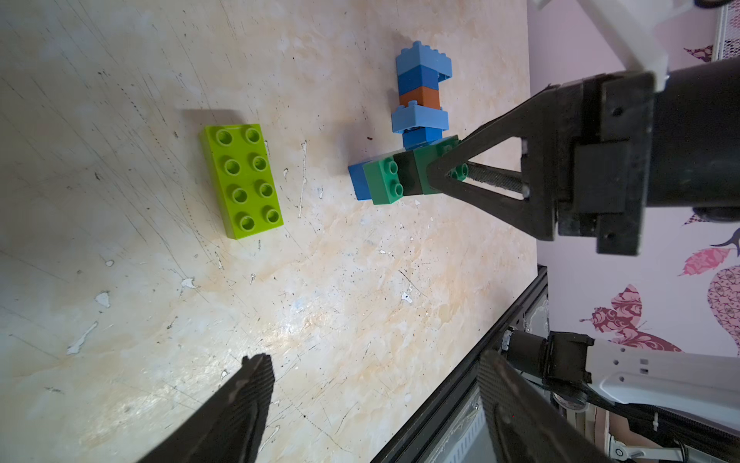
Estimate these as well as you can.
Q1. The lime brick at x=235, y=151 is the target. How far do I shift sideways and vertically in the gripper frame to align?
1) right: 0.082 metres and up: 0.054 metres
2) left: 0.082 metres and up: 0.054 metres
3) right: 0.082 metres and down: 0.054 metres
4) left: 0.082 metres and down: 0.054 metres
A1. 2

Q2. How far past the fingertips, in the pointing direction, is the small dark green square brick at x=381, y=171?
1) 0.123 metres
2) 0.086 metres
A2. 1

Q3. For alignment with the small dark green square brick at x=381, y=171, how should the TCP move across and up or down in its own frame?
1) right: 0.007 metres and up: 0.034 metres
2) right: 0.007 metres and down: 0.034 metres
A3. 1

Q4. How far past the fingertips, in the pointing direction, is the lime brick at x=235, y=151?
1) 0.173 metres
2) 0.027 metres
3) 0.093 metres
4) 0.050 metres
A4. 3

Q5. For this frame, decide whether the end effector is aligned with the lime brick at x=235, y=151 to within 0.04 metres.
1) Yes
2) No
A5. 2

